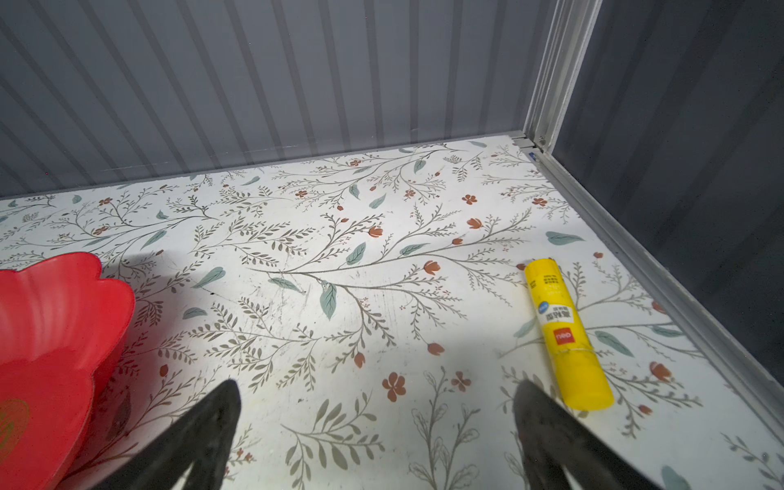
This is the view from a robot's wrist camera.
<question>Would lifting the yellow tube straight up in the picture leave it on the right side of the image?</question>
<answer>yes</answer>
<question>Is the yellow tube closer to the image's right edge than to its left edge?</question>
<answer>yes</answer>
